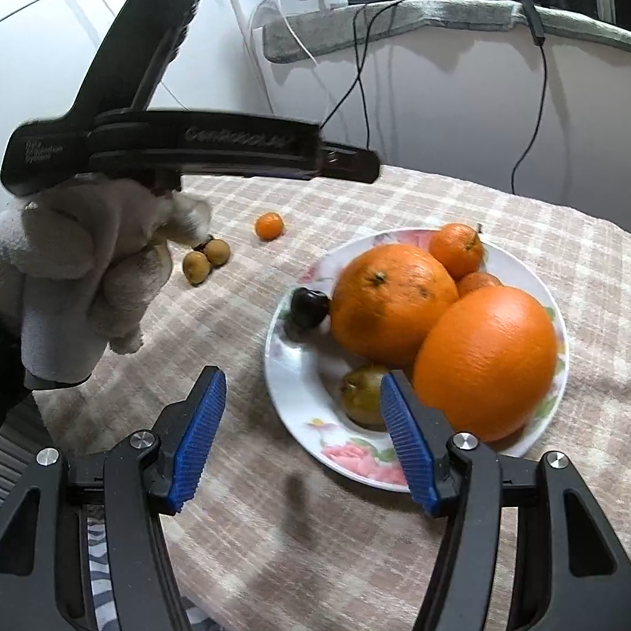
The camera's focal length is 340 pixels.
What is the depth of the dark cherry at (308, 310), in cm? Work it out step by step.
Actual size ≈ 2.7 cm
Edge pixels: (303, 332), (314, 289)
Size in pixels = √((314 − 303)² + (332 − 289)²) = 44 px
Depth = focal length × actual size / size in pixels = 340 × 2.7 / 44 = 20.9 cm
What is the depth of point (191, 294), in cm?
29.8
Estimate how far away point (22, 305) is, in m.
0.123
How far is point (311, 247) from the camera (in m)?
0.301
